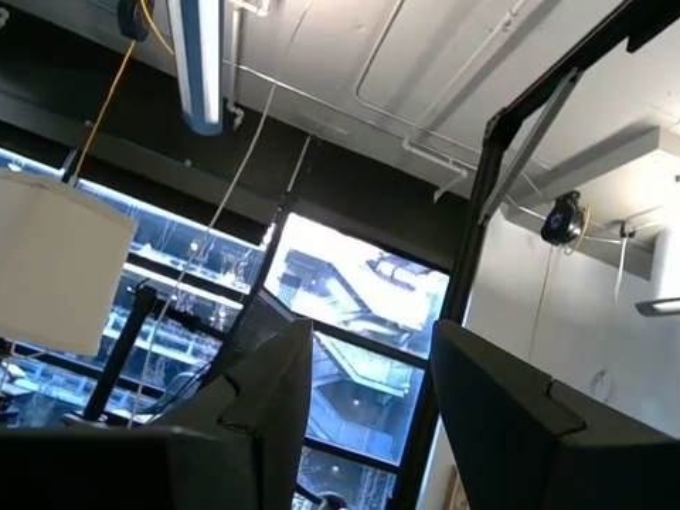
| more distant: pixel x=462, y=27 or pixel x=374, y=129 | pixel x=374, y=129 |
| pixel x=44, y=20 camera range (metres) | 3.42 |
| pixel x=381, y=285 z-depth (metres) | 3.85 |
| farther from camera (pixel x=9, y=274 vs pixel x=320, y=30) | pixel x=320, y=30 |
